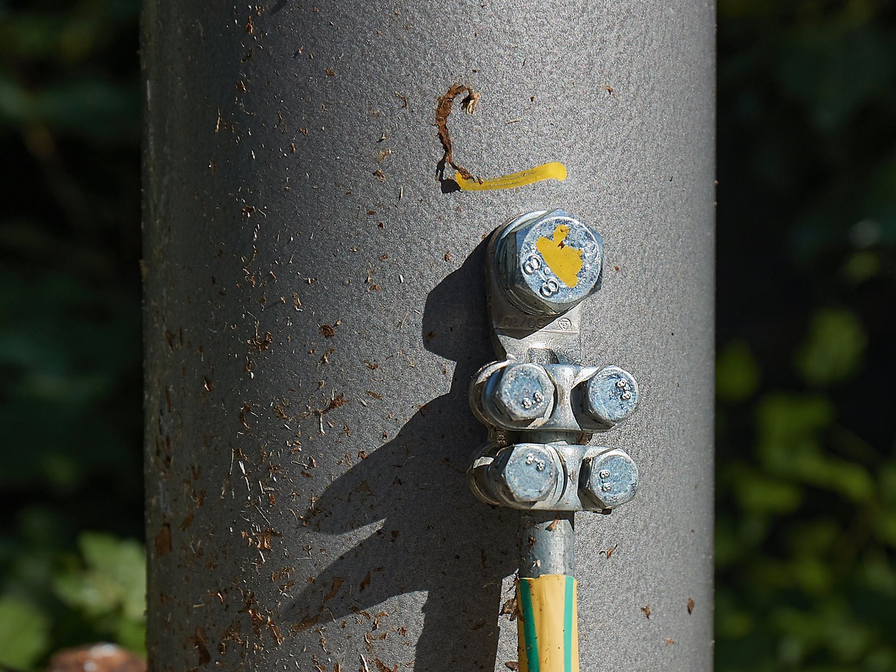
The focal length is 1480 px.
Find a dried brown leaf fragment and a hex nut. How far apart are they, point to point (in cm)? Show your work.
Dried brown leaf fragment: at (443, 126), depth ≈ 25.8 cm
Hex nut: at (549, 263), depth ≈ 25.1 cm
Offset in the image plane ≈ 3.0 cm
Depth offset = 25.8 - 25.1 = 0.7 cm
Total distance = √(offset in the image plane² + depth offset²) = √(3.0² + 0.7²) = 3.1 cm
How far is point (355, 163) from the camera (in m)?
0.256
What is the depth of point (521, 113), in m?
0.261
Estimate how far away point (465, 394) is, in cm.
25.9
